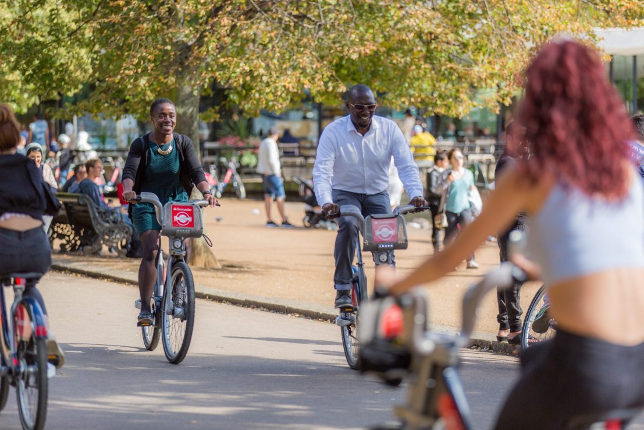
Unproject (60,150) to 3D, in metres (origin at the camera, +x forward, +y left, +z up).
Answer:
(56.31, 7.05, 1.75)

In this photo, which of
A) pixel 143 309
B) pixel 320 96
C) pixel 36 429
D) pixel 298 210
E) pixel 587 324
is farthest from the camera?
pixel 298 210

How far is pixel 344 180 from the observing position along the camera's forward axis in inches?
563

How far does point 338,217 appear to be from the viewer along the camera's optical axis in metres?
13.6

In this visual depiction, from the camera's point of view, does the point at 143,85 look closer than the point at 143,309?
No

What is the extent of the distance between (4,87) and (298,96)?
15681mm

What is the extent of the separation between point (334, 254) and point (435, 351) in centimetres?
848

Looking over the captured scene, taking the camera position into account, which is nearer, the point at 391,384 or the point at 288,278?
the point at 391,384

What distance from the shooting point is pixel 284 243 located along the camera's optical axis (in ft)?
111

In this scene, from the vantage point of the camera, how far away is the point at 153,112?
1509 cm

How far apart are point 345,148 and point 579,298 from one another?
8980mm

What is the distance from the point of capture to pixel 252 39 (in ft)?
79.6

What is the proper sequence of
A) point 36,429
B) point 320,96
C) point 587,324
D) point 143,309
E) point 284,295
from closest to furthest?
1. point 587,324
2. point 36,429
3. point 143,309
4. point 284,295
5. point 320,96

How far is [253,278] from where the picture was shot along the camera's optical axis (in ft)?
81.3

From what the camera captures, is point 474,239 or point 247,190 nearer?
point 474,239

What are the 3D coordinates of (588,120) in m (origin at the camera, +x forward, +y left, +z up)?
(5.33, -0.68, 0.24)

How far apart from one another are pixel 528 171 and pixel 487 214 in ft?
0.54

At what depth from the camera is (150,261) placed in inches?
590

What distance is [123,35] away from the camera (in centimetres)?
2497

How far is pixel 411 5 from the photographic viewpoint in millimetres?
24281

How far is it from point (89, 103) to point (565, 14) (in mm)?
6110

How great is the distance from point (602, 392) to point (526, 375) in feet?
1.31

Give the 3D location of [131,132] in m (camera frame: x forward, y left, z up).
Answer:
(68.81, 6.27, 2.71)
